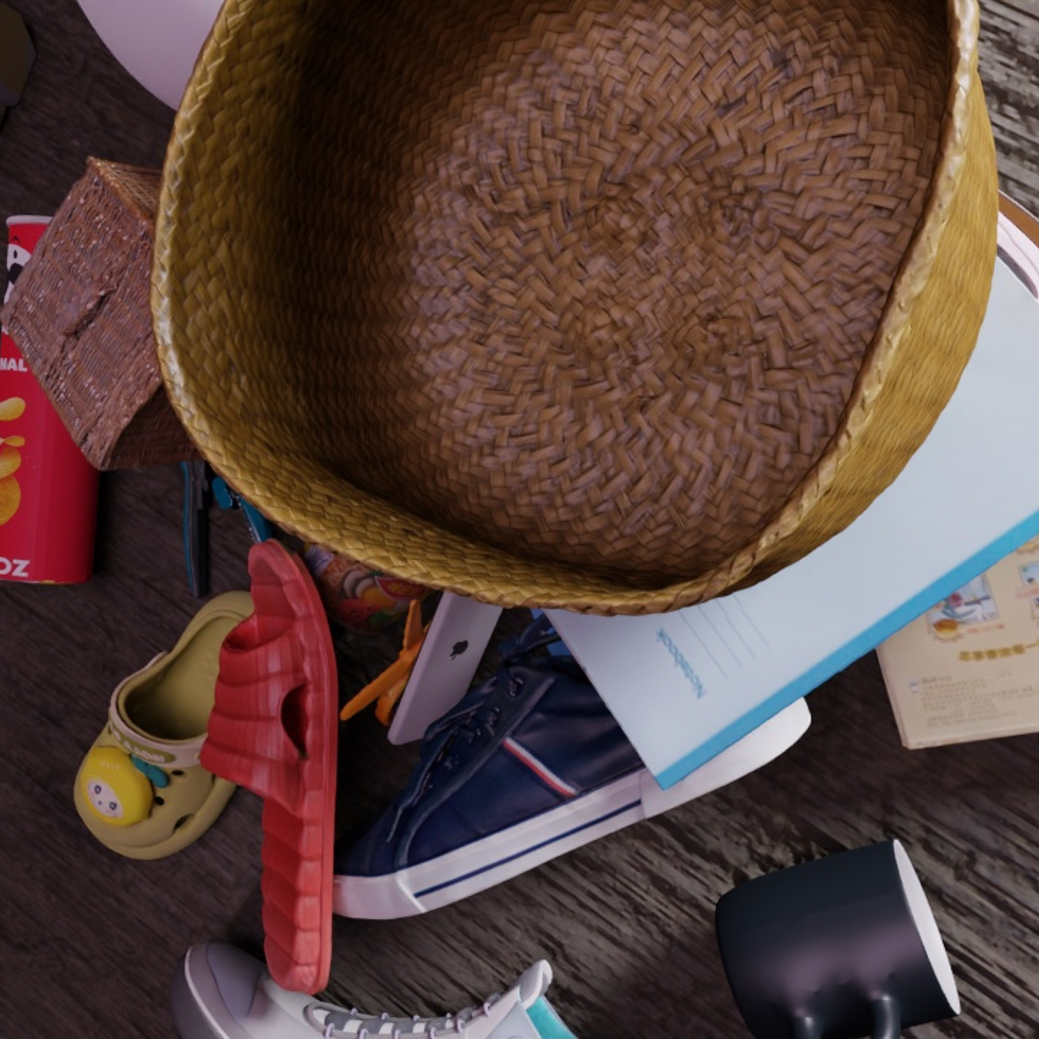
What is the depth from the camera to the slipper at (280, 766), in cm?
72.0
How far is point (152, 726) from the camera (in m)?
0.75
